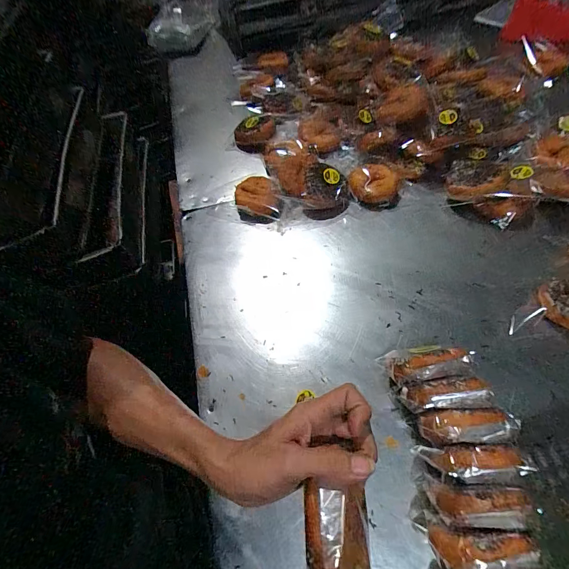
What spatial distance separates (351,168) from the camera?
0.722 m

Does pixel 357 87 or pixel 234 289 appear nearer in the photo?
pixel 234 289

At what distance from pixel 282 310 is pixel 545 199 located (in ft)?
1.656

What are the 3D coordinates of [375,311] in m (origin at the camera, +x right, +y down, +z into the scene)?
(0.148, 0.044, 0.550)

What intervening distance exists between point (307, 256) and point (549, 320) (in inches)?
15.07

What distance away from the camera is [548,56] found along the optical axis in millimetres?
890

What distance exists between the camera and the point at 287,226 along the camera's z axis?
661 mm

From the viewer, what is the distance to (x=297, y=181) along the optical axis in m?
0.672

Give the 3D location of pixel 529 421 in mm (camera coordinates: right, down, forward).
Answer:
(330, 184, 452)

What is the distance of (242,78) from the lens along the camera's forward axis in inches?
40.74

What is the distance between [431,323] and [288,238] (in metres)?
0.293

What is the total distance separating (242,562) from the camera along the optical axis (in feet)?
1.293

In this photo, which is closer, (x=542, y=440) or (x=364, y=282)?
(x=542, y=440)

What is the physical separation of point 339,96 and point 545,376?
72.9 centimetres

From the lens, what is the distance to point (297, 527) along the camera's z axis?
40.4 cm

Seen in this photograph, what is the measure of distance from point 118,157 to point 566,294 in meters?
0.792

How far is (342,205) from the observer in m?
0.659

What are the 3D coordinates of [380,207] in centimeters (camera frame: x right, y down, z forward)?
(18.9, -15.2, 66.3)

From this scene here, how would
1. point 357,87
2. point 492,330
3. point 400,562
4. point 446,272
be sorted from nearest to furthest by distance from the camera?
point 400,562 < point 492,330 < point 446,272 < point 357,87

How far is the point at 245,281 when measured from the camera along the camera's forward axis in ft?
1.977

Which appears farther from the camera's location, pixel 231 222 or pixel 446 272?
pixel 231 222

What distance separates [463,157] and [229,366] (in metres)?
0.589

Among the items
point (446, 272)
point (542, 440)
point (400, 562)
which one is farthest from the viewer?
point (446, 272)
